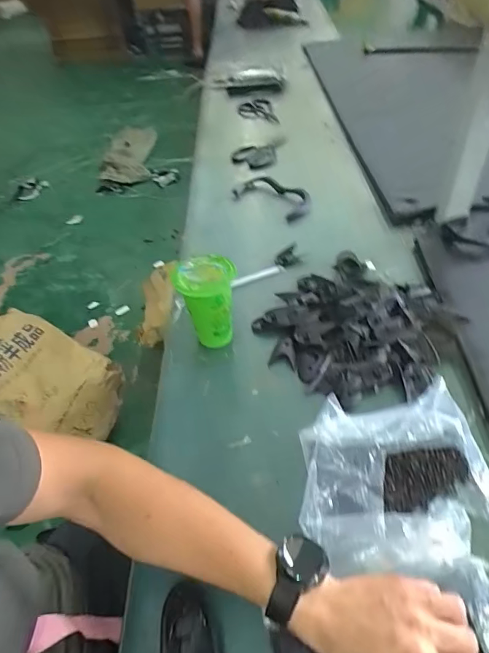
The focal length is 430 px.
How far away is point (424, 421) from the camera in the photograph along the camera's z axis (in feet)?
1.73

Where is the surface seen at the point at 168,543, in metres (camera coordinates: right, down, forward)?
(-0.068, 0.193, 0.386)

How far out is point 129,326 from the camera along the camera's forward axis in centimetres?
173.9

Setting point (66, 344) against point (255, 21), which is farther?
point (255, 21)

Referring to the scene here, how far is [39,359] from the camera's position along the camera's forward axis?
4.177 ft

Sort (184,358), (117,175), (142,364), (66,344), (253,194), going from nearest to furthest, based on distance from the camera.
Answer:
(184,358)
(253,194)
(66,344)
(142,364)
(117,175)

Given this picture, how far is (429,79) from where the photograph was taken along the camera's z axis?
4.649 feet

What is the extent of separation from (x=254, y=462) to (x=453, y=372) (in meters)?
0.30

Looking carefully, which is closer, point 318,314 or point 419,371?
point 419,371

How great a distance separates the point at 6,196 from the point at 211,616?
104.84 inches

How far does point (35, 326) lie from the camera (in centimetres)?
135.8

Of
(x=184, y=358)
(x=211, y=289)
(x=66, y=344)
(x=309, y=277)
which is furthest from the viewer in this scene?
(x=66, y=344)

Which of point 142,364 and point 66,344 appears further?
point 142,364

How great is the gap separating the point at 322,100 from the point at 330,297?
0.99 metres

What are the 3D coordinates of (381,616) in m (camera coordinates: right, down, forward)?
(0.112, 0.237, 0.356)

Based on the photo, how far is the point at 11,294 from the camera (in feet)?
6.14

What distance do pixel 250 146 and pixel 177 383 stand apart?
0.73m

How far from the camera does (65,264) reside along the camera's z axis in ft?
6.38

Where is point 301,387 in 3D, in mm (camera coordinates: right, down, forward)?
(81, 86, 613)

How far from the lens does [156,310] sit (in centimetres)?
147.8

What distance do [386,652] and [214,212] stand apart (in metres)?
0.83

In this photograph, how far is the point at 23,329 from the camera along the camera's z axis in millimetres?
1358

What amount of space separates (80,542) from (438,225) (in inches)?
31.45
